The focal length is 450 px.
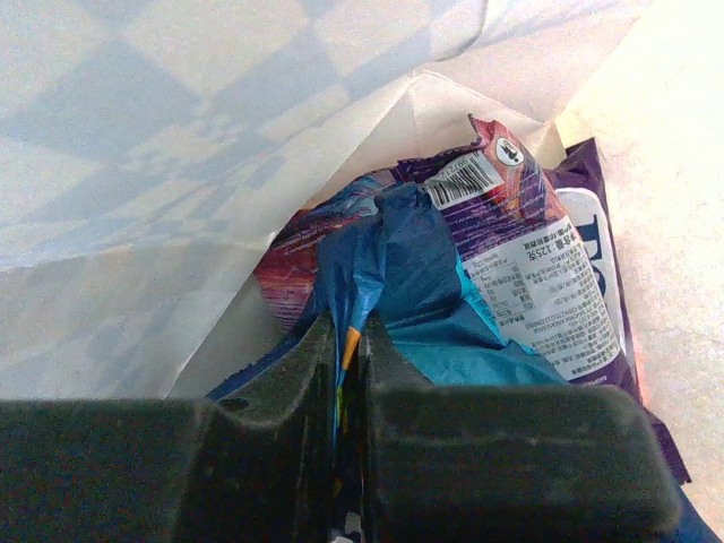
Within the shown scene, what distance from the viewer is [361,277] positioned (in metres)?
0.126

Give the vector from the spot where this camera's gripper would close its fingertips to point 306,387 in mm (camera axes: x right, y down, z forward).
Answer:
(-9, 5, -68)

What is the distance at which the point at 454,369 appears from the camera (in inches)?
5.15

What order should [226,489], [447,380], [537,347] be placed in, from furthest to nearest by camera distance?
[537,347] > [447,380] > [226,489]

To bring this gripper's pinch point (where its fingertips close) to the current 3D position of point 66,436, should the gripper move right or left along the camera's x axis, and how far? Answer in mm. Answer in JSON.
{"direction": "left", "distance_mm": 19}

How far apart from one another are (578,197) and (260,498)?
170 millimetres

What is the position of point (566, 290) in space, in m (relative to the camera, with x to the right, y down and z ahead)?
(0.067, 0.008, 0.153)

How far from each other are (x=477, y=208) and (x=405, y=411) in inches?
4.75

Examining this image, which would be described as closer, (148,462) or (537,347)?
(148,462)

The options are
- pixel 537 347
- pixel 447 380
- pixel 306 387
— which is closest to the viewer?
pixel 306 387

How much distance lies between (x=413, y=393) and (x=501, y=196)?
12.1 centimetres

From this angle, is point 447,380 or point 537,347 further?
point 537,347

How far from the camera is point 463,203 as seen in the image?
0.147 m

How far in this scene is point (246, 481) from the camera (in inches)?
1.18

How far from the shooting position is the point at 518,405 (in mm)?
34

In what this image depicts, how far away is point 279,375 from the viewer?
0.294ft

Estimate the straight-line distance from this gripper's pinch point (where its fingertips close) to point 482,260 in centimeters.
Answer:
4.6

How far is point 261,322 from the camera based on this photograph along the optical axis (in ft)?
0.615

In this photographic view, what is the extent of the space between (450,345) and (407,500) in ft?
0.368

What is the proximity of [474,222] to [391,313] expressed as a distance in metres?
0.042

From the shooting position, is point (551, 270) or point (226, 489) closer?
point (226, 489)

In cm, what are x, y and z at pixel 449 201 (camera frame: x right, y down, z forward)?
(2.6, -2.2, 14.8)

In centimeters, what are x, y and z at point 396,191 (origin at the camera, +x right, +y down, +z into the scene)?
(0.8, -2.4, 14.1)

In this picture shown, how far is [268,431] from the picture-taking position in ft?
0.107

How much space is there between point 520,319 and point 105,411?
0.142 metres

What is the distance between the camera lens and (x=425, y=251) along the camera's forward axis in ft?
0.444
